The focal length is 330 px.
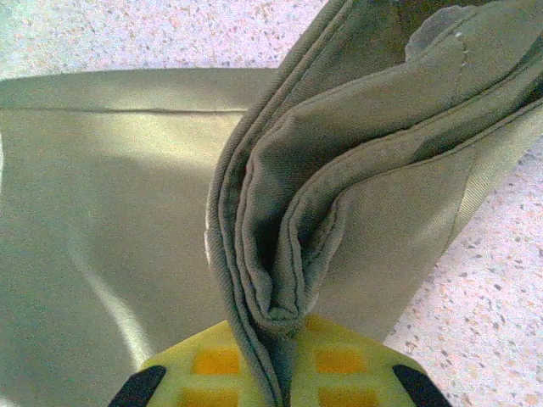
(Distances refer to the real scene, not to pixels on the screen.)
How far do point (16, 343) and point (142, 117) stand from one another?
0.583 feet

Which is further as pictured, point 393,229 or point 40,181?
point 40,181

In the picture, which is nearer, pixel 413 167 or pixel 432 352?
pixel 413 167

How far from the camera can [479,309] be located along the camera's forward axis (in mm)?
146

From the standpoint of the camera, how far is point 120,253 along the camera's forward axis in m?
0.21

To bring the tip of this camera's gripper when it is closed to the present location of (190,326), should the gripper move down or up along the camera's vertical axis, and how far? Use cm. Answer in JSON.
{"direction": "down", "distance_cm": 3.4}

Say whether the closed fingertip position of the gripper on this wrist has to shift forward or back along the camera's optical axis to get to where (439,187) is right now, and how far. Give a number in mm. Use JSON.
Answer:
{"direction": "forward", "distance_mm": 38}

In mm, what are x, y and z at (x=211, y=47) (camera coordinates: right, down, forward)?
(-41, -106, 221)

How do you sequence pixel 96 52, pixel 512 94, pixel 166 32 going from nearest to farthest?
pixel 512 94 → pixel 166 32 → pixel 96 52

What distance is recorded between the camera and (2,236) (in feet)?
0.82

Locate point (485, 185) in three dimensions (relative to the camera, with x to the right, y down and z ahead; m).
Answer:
(0.087, -0.009, 0.135)

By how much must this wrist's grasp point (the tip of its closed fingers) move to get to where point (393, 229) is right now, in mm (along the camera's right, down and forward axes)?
(47, -26, 40)

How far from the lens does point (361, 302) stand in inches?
5.64

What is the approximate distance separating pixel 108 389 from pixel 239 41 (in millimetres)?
233

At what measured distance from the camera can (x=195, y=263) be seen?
0.645ft

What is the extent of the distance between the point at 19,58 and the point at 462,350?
0.39m

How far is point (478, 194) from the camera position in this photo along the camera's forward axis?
135mm

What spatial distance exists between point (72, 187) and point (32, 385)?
0.13m

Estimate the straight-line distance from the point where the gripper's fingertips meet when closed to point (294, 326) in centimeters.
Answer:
1.6

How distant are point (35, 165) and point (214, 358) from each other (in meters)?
0.26

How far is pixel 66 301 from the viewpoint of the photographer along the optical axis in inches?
8.79

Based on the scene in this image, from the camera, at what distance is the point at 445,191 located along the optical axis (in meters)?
0.13

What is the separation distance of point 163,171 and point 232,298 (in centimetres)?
15.4

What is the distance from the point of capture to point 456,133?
5.08 inches

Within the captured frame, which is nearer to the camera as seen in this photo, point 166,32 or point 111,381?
point 111,381

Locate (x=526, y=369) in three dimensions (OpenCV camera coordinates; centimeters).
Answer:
(10.6, 6.8, 13.7)

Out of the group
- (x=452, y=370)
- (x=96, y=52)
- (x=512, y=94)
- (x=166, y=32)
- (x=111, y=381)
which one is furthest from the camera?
(x=96, y=52)
